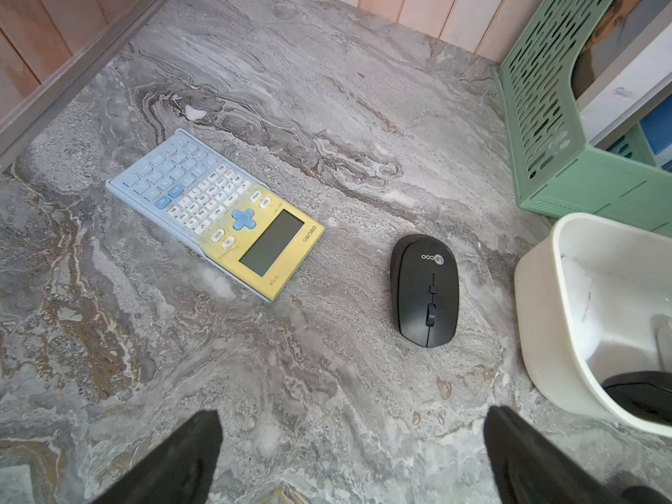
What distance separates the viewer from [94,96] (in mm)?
290

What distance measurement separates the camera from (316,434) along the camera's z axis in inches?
7.76

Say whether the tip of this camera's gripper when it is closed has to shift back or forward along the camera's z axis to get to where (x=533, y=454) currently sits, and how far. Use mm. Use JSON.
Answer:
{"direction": "back", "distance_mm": 25}

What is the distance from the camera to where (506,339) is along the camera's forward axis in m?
0.250

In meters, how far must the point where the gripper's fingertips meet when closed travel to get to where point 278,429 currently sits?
0.127

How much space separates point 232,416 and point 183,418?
0.031 m

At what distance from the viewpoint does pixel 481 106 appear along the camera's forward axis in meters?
0.396

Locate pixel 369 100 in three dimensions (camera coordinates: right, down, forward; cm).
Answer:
(4.3, -17.9, 35.9)

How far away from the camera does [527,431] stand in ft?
0.241

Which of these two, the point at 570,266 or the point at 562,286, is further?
the point at 570,266

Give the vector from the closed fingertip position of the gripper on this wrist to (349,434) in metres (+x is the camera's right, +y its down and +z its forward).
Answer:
(0.004, 0.070, 0.106)

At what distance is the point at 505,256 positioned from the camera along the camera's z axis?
29.0 centimetres

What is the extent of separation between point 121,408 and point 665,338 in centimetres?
47.3

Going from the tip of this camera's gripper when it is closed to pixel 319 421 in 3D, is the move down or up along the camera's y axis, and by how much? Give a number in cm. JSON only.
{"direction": "down", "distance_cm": 6.1}

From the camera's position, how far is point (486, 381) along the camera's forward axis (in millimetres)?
231

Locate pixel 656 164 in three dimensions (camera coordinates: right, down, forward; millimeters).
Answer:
(313, -80, 258)

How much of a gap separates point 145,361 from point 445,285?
0.749ft

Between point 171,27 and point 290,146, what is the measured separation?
211mm

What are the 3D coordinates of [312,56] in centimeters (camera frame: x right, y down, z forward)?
(-3.0, -23.8, 37.6)

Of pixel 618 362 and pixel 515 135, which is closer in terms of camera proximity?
pixel 618 362

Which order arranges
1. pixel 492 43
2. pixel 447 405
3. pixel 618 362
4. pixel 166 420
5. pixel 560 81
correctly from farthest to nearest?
pixel 492 43, pixel 560 81, pixel 618 362, pixel 447 405, pixel 166 420

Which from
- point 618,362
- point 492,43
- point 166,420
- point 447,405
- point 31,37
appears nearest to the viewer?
point 166,420

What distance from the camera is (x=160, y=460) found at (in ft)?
0.236

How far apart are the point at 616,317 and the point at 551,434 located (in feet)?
0.494

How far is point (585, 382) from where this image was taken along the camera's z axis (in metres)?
0.173

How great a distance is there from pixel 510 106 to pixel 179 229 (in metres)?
0.435
